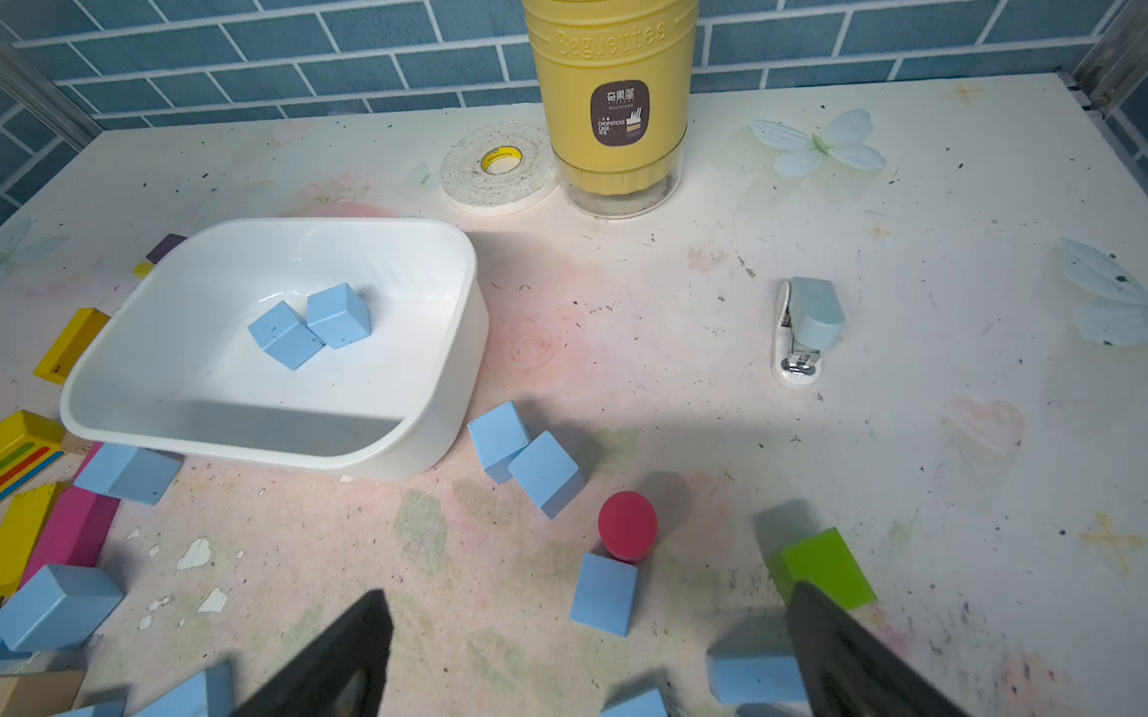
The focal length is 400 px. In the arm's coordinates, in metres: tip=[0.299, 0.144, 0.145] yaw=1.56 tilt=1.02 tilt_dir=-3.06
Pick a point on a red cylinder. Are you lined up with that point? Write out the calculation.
Red cylinder: pixel (626, 526)
Spot straight below the gripper: (618, 622)
Error right in the picture: about 0.008 m
Error up in the picture: about 0.038 m
Picture right, in the arm's axes = (cos(yaw), sin(yaw)) = (cos(1.56), sin(1.56)) = (0.011, 1.000)
Picture up, in the arm's axes = (-sin(yaw), cos(yaw)) = (-1.000, 0.011)
Move = error right * picture right + error up * picture up = 0.008 * (0.011, 1.000) + 0.038 * (-1.000, 0.011) = (-0.038, 0.008) m
Goal = tip + move = (0.299, 0.144) + (-0.038, 0.008) = (0.261, 0.152) m
Length of the move = sqrt((-0.038)^2 + 0.008^2) = 0.039 m
Lined up (within 0.02 m)? 0.039 >= 0.02, so no
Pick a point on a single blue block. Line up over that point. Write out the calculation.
Single blue block: pixel (604, 596)
Spot straight below the gripper: (618, 622)
Error right in the picture: about -0.006 m
Error up in the picture: about 0.010 m
Picture right, in the arm's axes = (cos(yaw), sin(yaw)) = (cos(1.56), sin(1.56)) = (0.011, 1.000)
Picture up, in the arm's axes = (-sin(yaw), cos(yaw)) = (-1.000, 0.011)
Move = error right * picture right + error up * picture up = -0.006 * (0.011, 1.000) + 0.010 * (-1.000, 0.011) = (-0.010, -0.006) m
Goal = tip + move = (0.299, 0.144) + (-0.010, -0.006) = (0.289, 0.138) m
Length of the move = sqrt((-0.010)^2 + (-0.006)^2) = 0.012 m
Lined up before the move (within 0.02 m)? 0.012 < 0.02, so yes
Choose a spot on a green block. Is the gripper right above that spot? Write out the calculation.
Green block: pixel (826, 568)
Spot straight below the gripper: (618, 622)
Error right in the picture: about 0.097 m
Error up in the picture: about 0.019 m
Picture right, in the arm's axes = (cos(yaw), sin(yaw)) = (cos(1.56), sin(1.56)) = (0.011, 1.000)
Picture up, in the arm's axes = (-sin(yaw), cos(yaw)) = (-1.000, 0.011)
Move = error right * picture right + error up * picture up = 0.097 * (0.011, 1.000) + 0.019 * (-1.000, 0.011) = (-0.018, 0.097) m
Goal = tip + move = (0.299, 0.144) + (-0.018, 0.097) = (0.281, 0.241) m
Length of the move = sqrt((-0.018)^2 + 0.097^2) = 0.099 m
Lined up (within 0.02 m)? 0.099 >= 0.02, so no
